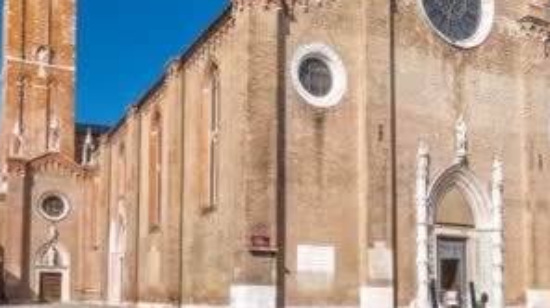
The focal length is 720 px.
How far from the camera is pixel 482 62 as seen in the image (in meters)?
25.8

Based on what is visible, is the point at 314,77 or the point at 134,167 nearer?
the point at 314,77

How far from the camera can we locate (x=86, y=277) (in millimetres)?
40792

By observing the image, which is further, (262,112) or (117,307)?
(117,307)

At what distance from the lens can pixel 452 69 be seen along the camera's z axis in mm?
24864

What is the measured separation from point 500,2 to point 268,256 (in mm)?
14090

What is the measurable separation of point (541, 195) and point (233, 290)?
41.6ft

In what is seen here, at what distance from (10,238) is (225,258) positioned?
21977 mm

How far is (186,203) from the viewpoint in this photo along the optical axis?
2552cm

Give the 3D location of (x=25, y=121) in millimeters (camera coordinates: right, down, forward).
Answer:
(-15412, -2011, 44788)

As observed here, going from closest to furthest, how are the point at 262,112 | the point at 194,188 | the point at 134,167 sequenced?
the point at 262,112, the point at 194,188, the point at 134,167

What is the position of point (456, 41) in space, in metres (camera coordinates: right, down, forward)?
(6.48, -4.02, 25.43)

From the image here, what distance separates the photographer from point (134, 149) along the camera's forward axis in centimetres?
3441

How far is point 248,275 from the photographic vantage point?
19642mm

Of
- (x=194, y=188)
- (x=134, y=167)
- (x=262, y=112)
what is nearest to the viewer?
(x=262, y=112)

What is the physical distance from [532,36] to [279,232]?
1348 cm

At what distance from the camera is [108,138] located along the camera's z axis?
4044cm

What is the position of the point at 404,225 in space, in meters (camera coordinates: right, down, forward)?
(4.08, 2.25, 22.49)

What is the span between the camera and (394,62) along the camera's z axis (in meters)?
23.4

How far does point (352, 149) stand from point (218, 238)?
194 inches

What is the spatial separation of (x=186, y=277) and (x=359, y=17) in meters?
10.5

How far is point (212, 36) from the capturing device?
79.0ft

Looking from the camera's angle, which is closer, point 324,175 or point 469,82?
point 324,175
